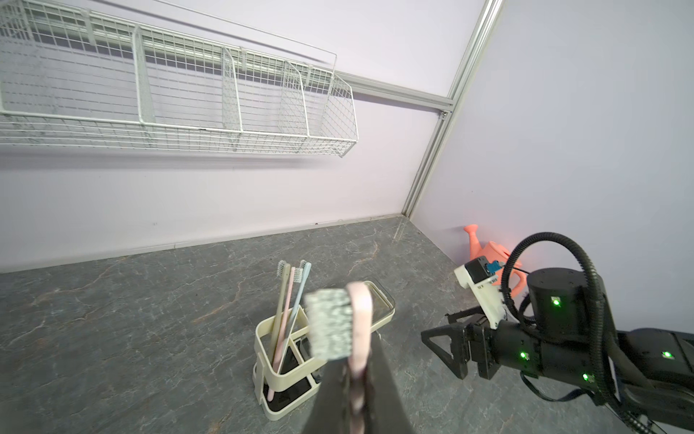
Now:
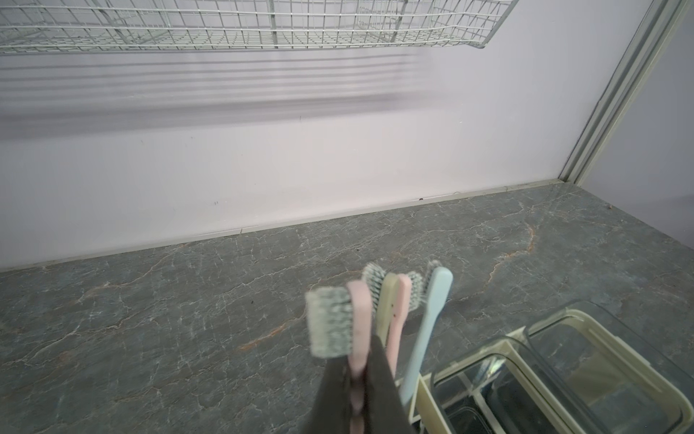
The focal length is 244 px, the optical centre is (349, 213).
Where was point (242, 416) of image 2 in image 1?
[201, 354]
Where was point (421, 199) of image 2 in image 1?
[316, 223]
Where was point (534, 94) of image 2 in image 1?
[382, 165]
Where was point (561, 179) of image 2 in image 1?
[402, 213]
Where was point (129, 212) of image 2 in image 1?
[70, 230]
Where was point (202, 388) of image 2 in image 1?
[169, 345]
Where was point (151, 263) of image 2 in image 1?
[98, 272]
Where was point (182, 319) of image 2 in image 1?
[142, 309]
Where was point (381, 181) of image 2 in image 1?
[288, 211]
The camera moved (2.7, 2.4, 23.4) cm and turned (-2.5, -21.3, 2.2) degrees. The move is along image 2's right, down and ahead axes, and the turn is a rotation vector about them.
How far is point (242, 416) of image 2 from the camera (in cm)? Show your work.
Same point in image 1: (201, 354)
Lens distortion: small, but non-square pixels can throw off triangulation
Depth ~ 22.3 cm
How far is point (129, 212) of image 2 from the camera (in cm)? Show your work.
Same point in image 1: (70, 230)
Lens distortion: small
Without the rotation = (70, 230) rotated by (2.5, 21.3, -2.2) degrees = (223, 223)
Shift in x = 223 - 129 = 94 px
Pixels from centre = 223 - 349 = -126 px
Depth = (focal length * move right - pixels from centre * move ahead) / shift = (244 * 2.7 - (-126) * 23.4) / 94 = (658.8 - (-2948.4)) / 94 = 3607.2 / 94 = 38.4 cm
